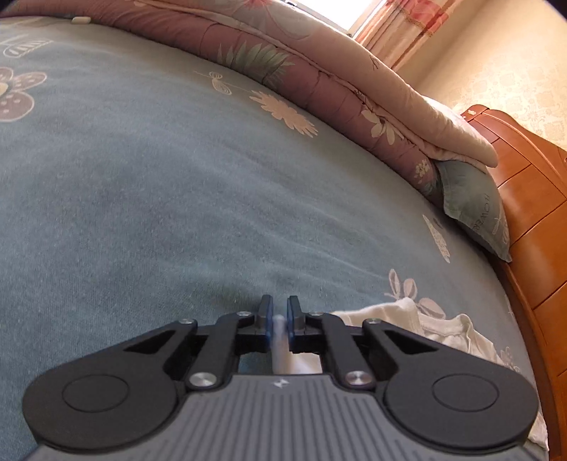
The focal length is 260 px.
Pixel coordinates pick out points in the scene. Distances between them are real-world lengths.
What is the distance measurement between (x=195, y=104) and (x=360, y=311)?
0.301 meters

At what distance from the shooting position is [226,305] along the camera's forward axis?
0.152 meters

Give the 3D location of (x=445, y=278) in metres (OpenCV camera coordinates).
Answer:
(0.274, 0.064, 0.375)

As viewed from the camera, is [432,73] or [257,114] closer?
[257,114]

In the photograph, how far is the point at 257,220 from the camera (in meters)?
0.217

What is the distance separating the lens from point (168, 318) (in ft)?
0.412

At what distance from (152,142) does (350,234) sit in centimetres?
22.5

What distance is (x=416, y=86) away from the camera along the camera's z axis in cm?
185.6

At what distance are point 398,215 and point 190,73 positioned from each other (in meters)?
0.438

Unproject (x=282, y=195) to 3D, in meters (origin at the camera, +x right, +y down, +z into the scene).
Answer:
(0.002, -0.044, 0.263)

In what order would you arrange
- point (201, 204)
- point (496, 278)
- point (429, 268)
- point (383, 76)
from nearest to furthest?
point (201, 204)
point (429, 268)
point (383, 76)
point (496, 278)

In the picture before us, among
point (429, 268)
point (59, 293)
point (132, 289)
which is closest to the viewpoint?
point (59, 293)

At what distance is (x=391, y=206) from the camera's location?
438 millimetres

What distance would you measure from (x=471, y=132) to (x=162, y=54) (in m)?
0.899

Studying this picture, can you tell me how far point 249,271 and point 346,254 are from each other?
11.9 centimetres

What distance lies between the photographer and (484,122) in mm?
1041

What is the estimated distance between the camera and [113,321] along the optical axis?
0.349 feet

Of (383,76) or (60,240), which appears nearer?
(60,240)

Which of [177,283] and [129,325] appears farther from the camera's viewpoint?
[177,283]

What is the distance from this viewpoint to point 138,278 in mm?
128

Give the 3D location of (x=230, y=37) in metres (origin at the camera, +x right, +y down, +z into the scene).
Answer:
(-0.115, -0.463, 0.465)

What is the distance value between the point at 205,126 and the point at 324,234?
177 mm

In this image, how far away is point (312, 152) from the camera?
395 mm
